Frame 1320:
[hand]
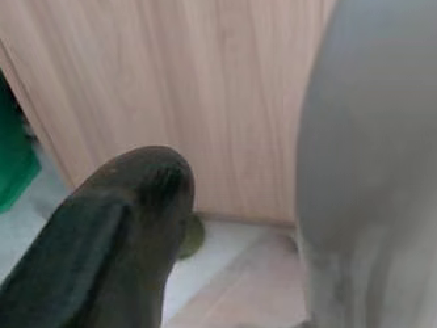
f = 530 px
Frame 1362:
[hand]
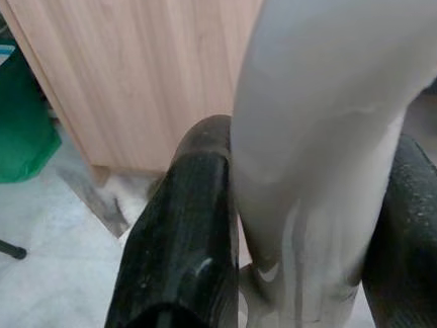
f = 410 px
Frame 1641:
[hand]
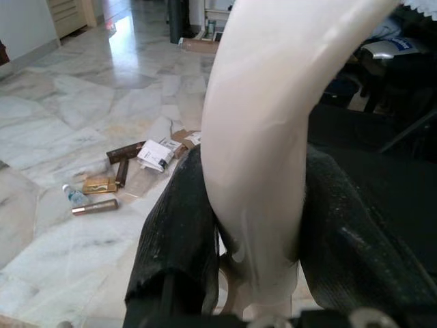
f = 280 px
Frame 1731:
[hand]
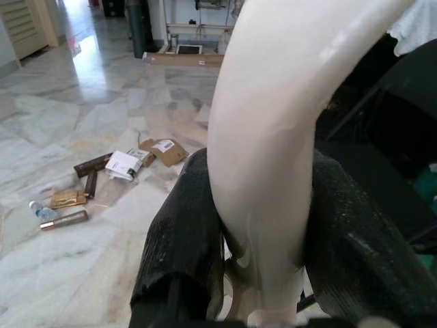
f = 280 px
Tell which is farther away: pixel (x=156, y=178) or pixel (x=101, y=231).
In terms of distance to the camera, between pixel (x=156, y=178) and pixel (x=101, y=231) the larger belongs to pixel (x=156, y=178).
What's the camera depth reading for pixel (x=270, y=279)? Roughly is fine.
Pixel (x=270, y=279) lies at roughly 0.07 meters from the camera.
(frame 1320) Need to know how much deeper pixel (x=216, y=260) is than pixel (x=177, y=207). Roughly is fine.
Pixel (x=216, y=260) is farther from the camera than pixel (x=177, y=207) by 0.82 meters.
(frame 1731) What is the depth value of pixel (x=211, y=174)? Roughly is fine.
The distance between the lens and pixel (x=211, y=174) is 0.06 meters.
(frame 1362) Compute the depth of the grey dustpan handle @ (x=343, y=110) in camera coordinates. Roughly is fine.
The camera sees the grey dustpan handle @ (x=343, y=110) at a depth of 0.07 meters.
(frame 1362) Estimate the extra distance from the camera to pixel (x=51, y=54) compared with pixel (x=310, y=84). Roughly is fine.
From the viewpoint, pixel (x=51, y=54) is farther than pixel (x=310, y=84) by approximately 0.64 meters.
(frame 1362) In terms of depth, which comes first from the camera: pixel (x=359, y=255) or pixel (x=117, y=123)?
Between pixel (x=359, y=255) and pixel (x=117, y=123), the one more in the foreground is pixel (x=359, y=255).
